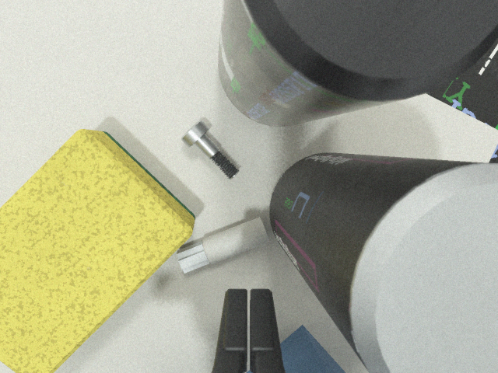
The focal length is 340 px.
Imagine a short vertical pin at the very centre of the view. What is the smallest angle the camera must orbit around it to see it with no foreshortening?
81°
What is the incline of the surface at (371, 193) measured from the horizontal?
90°
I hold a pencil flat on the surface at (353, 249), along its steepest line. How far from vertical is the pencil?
0°
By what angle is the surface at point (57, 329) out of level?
0°
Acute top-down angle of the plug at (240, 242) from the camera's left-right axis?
20°
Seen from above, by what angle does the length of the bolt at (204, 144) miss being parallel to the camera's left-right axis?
47°
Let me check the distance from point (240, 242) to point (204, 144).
6 cm
